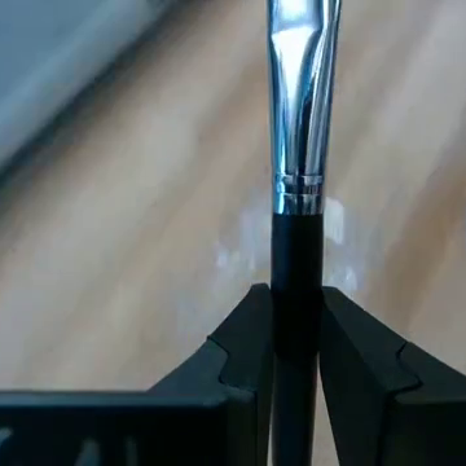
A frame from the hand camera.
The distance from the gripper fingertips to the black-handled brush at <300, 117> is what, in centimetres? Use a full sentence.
From the end effector fingertips to the black-handled brush at <300, 117> it is 4.9 cm.
